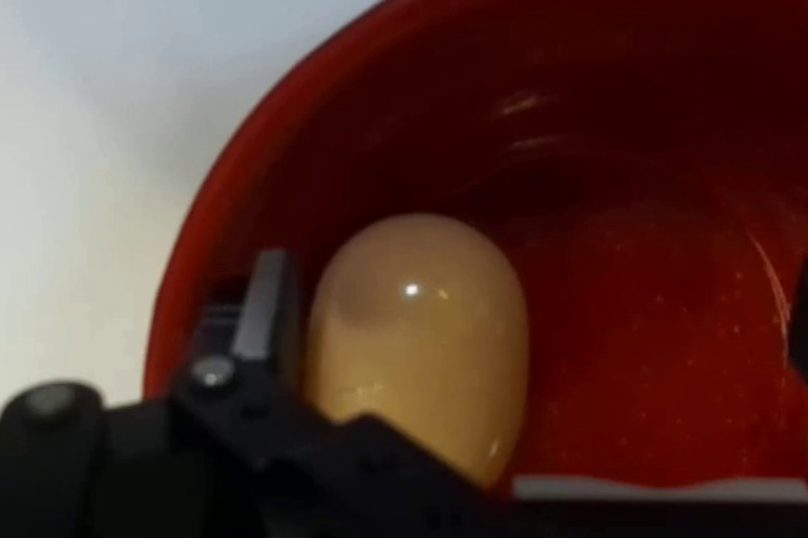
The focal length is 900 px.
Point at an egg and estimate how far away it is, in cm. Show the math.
Position in the image: (426, 318)
Endpoints: (318, 286), (528, 378)
Size in pixels = sqrt((528 - 318)**2 + (378 - 286)**2) = 229 px
True size ~ 5.0 cm
Distance from the camera = focal length * true size / size in pixels = 900 * 5.0 / 229 = 19.7 cm
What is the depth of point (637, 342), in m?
0.21
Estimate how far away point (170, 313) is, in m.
0.16
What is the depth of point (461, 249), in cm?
18.7
